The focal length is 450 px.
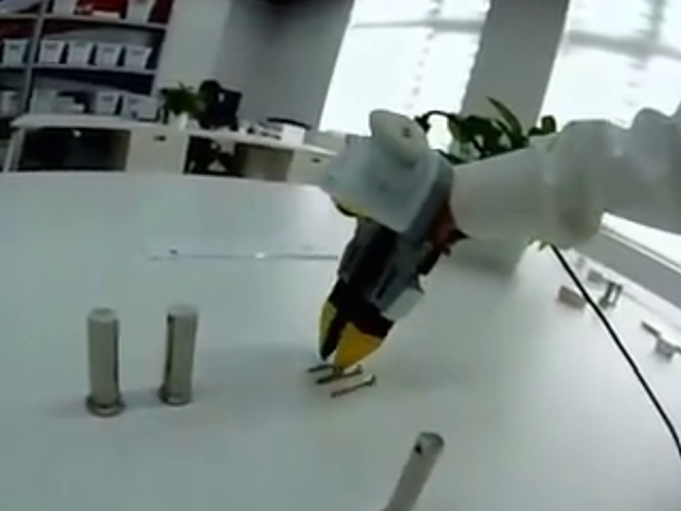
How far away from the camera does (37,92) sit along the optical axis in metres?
3.992

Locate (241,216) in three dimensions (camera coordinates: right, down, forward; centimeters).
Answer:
(-17.5, -7.4, 79.6)

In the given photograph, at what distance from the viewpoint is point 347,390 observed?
0.344 metres

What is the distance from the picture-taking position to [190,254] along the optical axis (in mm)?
551

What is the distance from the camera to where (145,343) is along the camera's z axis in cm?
33.1

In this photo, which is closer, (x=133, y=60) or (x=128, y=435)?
(x=128, y=435)

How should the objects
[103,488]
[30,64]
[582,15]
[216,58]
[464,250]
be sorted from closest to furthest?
[103,488], [464,250], [582,15], [30,64], [216,58]

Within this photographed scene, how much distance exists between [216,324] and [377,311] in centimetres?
14.9

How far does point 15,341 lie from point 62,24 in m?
5.384

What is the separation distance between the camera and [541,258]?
53.05 inches

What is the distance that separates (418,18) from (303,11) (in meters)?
1.954

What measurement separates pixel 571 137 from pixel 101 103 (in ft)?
17.786

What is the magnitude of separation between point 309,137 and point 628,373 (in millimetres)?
4325

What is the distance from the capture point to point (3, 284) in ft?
1.173

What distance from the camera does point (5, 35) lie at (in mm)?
3507

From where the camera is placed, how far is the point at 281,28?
5287mm

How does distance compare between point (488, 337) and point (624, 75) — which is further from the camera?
point (624, 75)

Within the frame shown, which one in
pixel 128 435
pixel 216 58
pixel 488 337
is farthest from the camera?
pixel 216 58

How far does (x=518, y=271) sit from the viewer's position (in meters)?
1.004

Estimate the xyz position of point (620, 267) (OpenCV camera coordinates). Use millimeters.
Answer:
(1548, -5, 2170)

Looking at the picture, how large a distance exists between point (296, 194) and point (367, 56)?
11.419 ft

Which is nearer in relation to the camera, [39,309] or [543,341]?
[39,309]

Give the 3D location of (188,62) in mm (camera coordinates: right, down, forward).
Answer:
(-1808, -2441, 4987)
